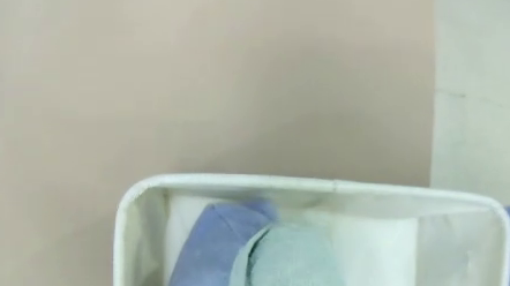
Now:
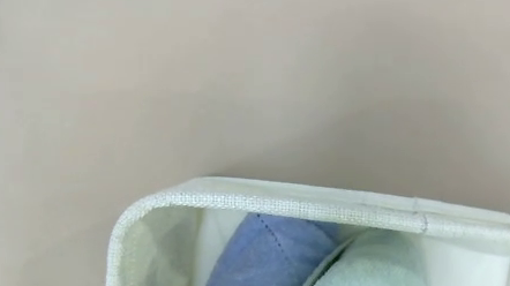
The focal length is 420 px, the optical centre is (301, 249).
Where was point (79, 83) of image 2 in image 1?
[61, 109]
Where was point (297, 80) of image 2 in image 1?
[238, 100]
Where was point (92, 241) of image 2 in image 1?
[76, 240]
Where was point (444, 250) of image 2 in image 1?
[366, 223]
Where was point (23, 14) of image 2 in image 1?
[8, 50]
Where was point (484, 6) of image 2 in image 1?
[383, 31]
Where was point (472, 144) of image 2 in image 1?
[378, 141]
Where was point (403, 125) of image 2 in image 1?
[322, 130]
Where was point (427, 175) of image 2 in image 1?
[344, 168]
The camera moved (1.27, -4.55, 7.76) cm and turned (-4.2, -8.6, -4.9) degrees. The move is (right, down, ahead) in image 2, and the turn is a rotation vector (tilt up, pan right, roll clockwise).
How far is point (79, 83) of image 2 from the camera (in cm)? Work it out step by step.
Match in image 1: (61, 109)
Lens distortion: too large to triangulate
Depth by eye ≈ 28.9 cm
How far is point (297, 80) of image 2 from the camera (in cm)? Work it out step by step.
Match in image 1: (238, 100)
Lens distortion: too large to triangulate
Depth by eye ≈ 29.4 cm
